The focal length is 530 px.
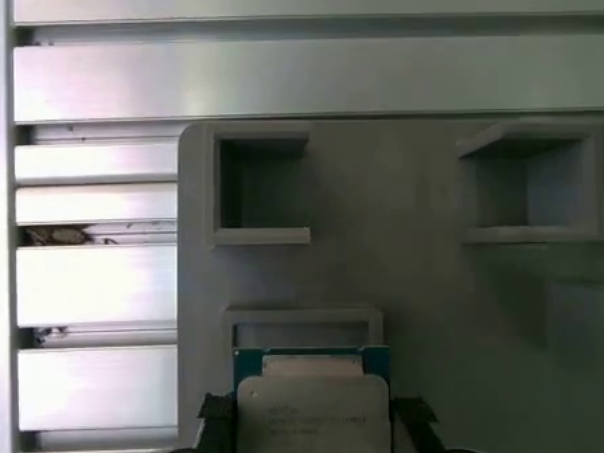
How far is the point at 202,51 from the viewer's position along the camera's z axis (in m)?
0.209

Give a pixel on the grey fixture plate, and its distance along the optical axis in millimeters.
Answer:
(458,315), 207 millimeters

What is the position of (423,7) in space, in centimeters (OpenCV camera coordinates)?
(4.9, -8.9, 21.5)

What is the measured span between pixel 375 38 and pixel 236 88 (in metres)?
0.060

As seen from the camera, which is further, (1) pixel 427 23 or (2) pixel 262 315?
(1) pixel 427 23

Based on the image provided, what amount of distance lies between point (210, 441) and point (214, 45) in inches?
5.90

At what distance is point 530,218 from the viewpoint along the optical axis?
20.7 cm

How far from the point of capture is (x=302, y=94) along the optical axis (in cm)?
21.1

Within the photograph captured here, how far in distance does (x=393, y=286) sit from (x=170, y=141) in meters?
0.104

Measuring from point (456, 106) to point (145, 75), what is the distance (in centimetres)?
12.5

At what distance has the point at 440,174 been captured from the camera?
0.682 feet

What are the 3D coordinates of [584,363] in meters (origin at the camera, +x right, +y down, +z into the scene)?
(0.110, 0.053, 0.211)

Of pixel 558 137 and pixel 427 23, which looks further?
pixel 427 23

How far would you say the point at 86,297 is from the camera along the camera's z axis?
205mm

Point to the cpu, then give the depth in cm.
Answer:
(312,442), 14.4 cm

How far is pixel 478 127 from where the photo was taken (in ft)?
0.689

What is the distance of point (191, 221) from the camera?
20.2 cm

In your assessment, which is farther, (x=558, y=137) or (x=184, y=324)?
(x=184, y=324)

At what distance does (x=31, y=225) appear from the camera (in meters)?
0.206
